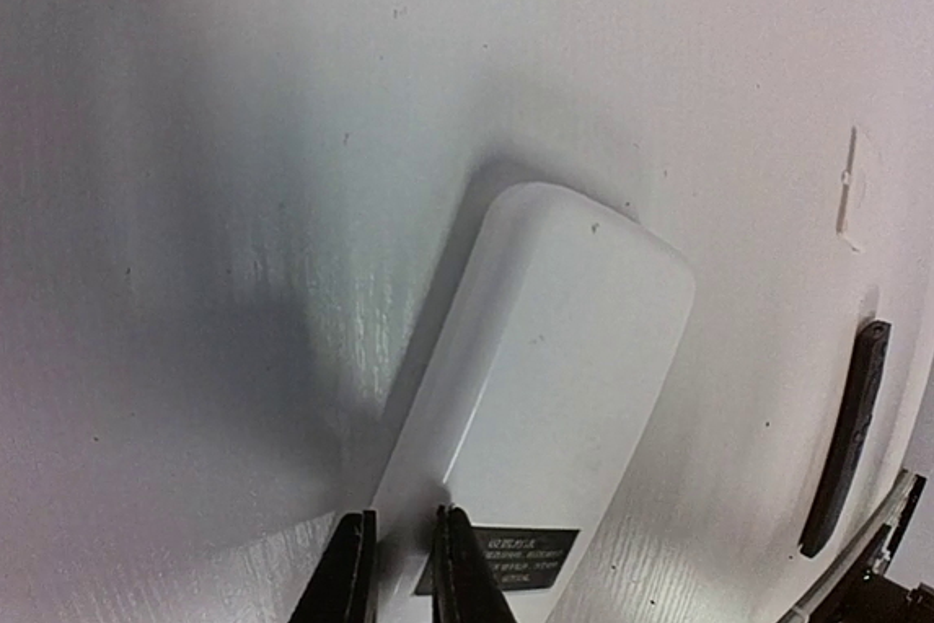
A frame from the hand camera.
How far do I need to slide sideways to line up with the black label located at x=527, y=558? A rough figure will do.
To line the gripper up with the black label located at x=527, y=558, it needs to move 3 centimetres to the right.
